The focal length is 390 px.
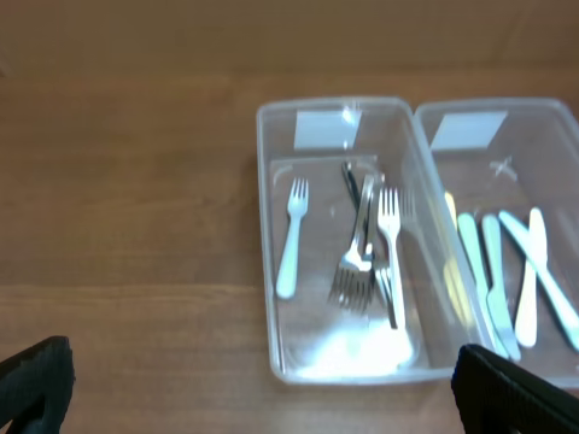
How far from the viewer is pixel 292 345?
0.424m

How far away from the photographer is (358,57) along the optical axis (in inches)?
25.12

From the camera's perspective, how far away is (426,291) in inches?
18.27

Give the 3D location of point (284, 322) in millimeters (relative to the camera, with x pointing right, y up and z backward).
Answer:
(-7, -118, -436)

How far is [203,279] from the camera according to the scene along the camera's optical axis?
45.8cm

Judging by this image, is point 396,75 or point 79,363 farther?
point 396,75

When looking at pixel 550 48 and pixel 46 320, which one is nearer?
pixel 46 320

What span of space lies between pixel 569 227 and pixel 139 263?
0.522m

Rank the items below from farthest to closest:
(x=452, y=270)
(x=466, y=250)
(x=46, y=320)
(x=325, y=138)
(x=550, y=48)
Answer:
(x=550, y=48) > (x=325, y=138) > (x=466, y=250) > (x=46, y=320) > (x=452, y=270)

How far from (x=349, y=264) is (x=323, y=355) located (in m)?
0.110

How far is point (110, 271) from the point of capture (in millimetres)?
456

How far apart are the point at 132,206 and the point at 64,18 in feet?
0.993

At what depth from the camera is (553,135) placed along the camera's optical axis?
0.495 metres

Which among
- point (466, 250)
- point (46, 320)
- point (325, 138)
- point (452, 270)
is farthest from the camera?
point (325, 138)

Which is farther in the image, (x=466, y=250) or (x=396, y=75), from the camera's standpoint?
(x=396, y=75)

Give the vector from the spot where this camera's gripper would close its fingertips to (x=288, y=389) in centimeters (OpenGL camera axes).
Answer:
(0.6, -14.4, -30.7)

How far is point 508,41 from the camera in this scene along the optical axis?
2.075 feet

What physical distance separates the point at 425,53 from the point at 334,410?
0.547m

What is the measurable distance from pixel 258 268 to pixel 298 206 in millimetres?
95

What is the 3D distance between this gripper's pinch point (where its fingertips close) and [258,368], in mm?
341

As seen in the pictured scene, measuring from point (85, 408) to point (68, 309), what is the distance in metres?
0.111

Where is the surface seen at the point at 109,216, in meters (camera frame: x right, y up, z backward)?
(-0.234, 0.001, -0.493)

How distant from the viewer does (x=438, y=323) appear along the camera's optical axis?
0.445 meters

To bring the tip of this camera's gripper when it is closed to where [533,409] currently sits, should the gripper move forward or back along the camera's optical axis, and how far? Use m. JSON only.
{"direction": "back", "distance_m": 0.024}

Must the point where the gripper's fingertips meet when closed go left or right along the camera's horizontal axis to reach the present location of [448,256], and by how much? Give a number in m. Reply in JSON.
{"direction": "right", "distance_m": 0.163}

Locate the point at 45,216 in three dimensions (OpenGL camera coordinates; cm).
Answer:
(-31.8, 0.1, -48.8)

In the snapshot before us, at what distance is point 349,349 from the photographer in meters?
0.425
